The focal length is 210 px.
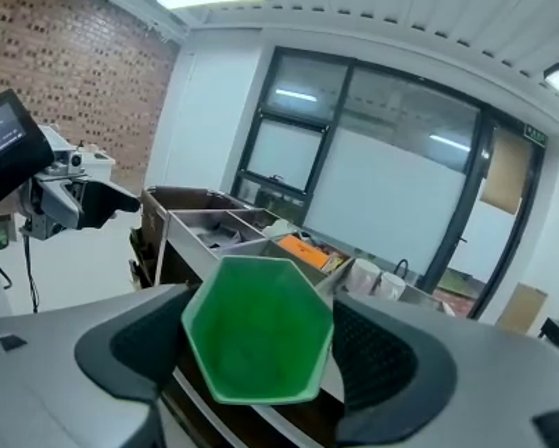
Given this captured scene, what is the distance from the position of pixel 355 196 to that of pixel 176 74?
2973 mm

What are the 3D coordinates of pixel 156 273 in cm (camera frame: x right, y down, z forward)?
(-39.9, 17.6, 62.4)

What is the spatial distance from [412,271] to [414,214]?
687 mm

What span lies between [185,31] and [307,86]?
6.506 ft

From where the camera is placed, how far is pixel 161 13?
1.565m

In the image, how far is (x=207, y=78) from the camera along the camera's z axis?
218.6 centimetres

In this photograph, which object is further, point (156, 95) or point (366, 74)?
point (156, 95)

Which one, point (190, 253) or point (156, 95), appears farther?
point (156, 95)

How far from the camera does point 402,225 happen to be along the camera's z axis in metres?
2.247

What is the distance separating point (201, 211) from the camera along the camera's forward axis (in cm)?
66.5

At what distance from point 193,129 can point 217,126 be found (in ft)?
1.249

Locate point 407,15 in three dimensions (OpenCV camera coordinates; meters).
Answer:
(1.225, -1.805, 1.175)

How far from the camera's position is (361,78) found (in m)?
1.986

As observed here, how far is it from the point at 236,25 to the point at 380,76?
186.3 centimetres

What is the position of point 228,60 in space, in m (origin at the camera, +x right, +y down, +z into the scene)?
(-0.619, -2.012, 2.052)

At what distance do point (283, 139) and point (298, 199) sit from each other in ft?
2.482

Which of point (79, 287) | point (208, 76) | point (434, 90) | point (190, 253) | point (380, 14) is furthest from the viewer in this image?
point (208, 76)

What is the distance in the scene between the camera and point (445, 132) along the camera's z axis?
186.6 centimetres

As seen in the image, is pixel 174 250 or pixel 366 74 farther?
pixel 366 74

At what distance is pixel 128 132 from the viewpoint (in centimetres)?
221.1

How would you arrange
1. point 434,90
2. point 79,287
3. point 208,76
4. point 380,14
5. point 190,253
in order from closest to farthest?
point 190,253
point 79,287
point 380,14
point 434,90
point 208,76

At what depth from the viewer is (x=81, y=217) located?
0.591 ft

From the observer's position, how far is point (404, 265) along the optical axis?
2.324m
